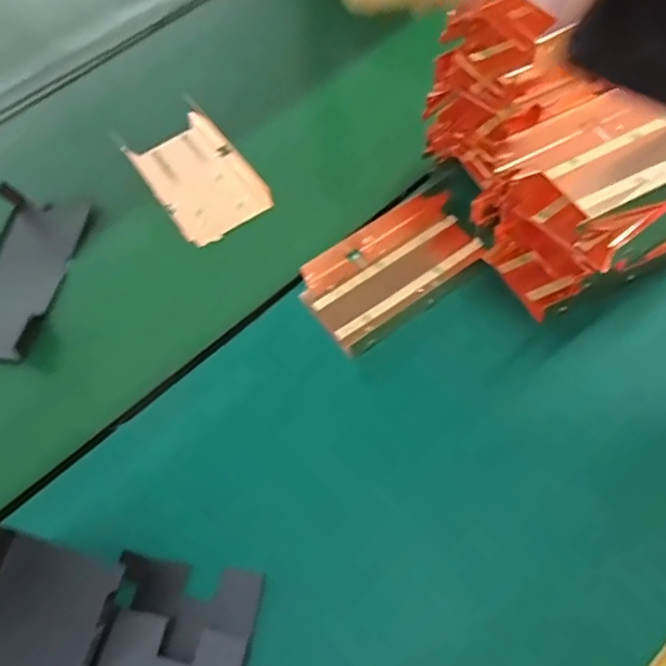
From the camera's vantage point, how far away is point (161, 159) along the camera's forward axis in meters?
0.56

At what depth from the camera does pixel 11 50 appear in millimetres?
676

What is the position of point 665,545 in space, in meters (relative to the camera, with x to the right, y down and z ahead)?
(0.223, 0.143, 0.381)

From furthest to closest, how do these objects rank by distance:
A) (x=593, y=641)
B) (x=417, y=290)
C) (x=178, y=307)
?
(x=178, y=307), (x=417, y=290), (x=593, y=641)

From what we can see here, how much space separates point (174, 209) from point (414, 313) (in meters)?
0.25

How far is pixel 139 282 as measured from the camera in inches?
26.87

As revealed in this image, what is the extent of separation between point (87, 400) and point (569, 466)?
1.617ft

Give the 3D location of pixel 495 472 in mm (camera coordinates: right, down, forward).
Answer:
(121, 105, 426)

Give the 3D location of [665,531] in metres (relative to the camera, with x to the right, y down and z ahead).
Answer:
(0.224, 0.134, 0.384)

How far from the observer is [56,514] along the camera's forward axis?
0.41 meters

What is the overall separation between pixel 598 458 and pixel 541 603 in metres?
0.11

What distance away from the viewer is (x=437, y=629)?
0.38m

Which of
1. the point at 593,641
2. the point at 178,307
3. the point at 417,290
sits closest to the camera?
the point at 593,641

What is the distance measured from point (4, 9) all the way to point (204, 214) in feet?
1.45

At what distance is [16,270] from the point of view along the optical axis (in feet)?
1.75

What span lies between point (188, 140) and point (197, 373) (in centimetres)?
23.7

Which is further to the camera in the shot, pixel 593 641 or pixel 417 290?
pixel 417 290

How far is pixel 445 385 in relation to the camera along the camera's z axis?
44.2 centimetres

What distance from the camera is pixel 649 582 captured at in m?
0.38

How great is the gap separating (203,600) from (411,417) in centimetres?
19.4

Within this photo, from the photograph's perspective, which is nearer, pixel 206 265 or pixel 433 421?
pixel 433 421

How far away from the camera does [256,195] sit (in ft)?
1.73

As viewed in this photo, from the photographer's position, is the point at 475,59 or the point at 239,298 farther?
the point at 239,298
